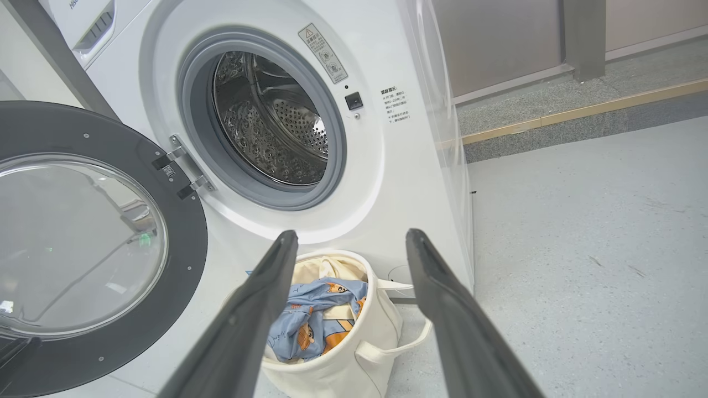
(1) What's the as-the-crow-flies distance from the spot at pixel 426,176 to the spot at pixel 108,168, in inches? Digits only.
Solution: 21.5
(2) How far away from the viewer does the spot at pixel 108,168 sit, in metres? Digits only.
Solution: 0.462
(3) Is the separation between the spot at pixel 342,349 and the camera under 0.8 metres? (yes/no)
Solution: yes
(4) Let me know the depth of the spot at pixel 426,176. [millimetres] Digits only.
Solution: 427
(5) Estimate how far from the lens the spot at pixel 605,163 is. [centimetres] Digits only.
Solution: 79.1
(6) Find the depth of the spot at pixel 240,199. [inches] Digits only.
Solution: 25.2
